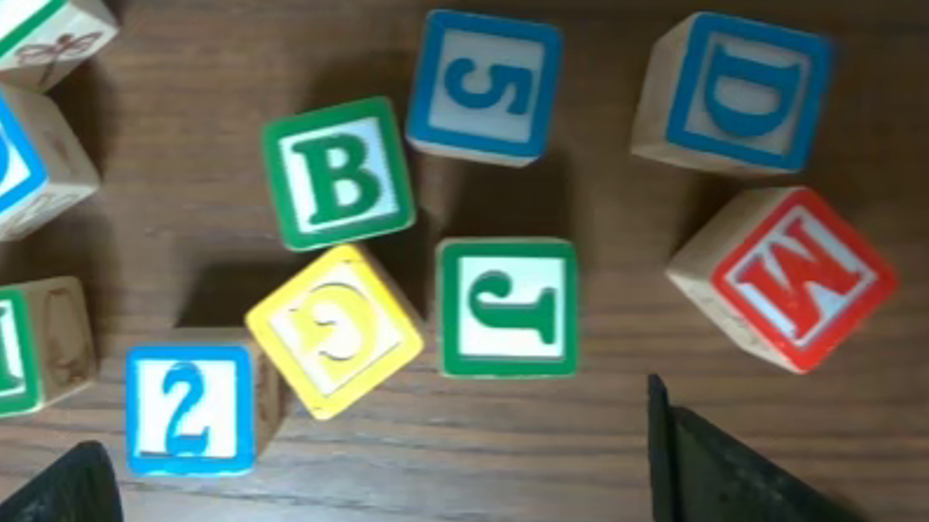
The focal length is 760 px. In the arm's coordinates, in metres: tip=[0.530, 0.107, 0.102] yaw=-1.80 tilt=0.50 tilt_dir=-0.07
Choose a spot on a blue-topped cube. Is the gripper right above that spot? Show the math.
Blue-topped cube: at (492, 59)
Spot straight below the gripper: (391, 388)
Gap right in the image: about 0.022 m
Gap up in the image: about 0.074 m
Image right, in the arm's axes = (cos(yaw), sin(yaw)) = (cos(-1.80), sin(-1.80)) = (-0.227, -0.974)
Image up, in the arm's axes = (-sin(yaw), cos(yaw)) = (0.974, -0.227)
Move = gap right * image right + gap up * image up = 0.022 * (-0.227, -0.974) + 0.074 * (0.974, -0.227) = (0.067, -0.038) m
Target = tip + move = (0.530, 0.107) + (0.067, -0.038) = (0.597, 0.069) m
Distance to move = sqrt(0.067^2 + (-0.038)^2) = 0.077 m
Lined up (within 0.02 m)? 0.077 >= 0.02, so no
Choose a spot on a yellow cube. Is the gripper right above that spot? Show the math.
Yellow cube: at (331, 324)
Spot straight below the gripper: (391, 388)
Gap right in the image: about -0.014 m
Gap up in the image: about 0.014 m
Image right, in the arm's axes = (cos(yaw), sin(yaw)) = (cos(-1.80), sin(-1.80)) = (-0.227, -0.974)
Image up, in the arm's axes = (-sin(yaw), cos(yaw)) = (0.974, -0.227)
Move = gap right * image right + gap up * image up = -0.014 * (-0.227, -0.974) + 0.014 * (0.974, -0.227) = (0.017, 0.010) m
Target = tip + move = (0.530, 0.107) + (0.017, 0.010) = (0.547, 0.117) m
Distance to move = sqrt(0.017^2 + 0.010^2) = 0.01972 m
Lined up (within 0.02 m)? 0.01972 < 0.02, so yes
